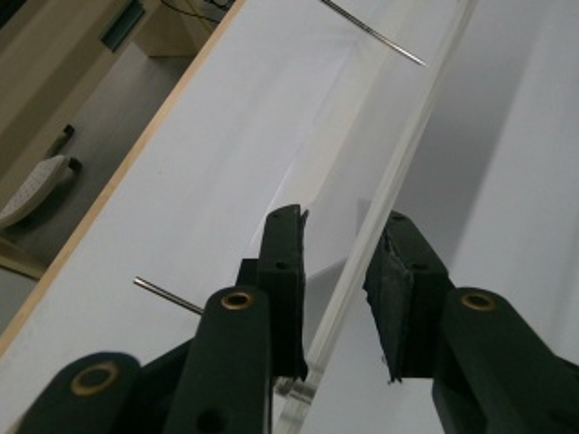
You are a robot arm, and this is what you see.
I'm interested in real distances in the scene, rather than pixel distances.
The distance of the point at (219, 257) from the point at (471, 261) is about 19.8 cm.
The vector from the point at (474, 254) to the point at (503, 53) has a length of 17.1 cm.
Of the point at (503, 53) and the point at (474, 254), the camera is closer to the point at (474, 254).
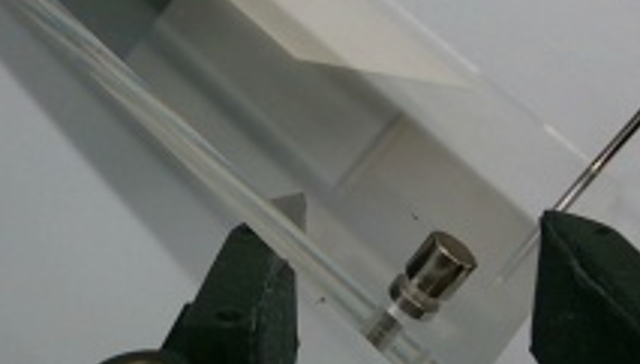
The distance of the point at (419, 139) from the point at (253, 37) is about 8.2 cm.
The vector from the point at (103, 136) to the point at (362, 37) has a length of 13.5 cm.
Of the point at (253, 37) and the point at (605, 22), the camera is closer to the point at (253, 37).
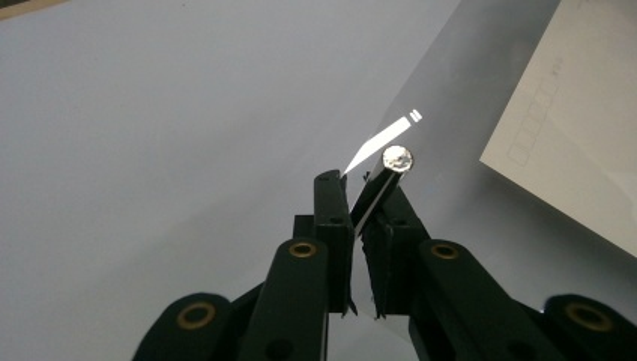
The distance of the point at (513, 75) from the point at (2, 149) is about 34.3 cm.
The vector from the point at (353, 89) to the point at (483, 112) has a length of 8.9 cm.
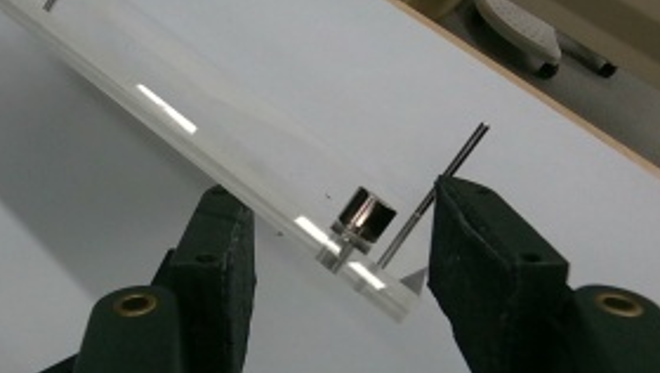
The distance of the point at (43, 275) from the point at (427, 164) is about 23.8 cm.
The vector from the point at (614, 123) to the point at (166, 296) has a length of 195.4 cm.
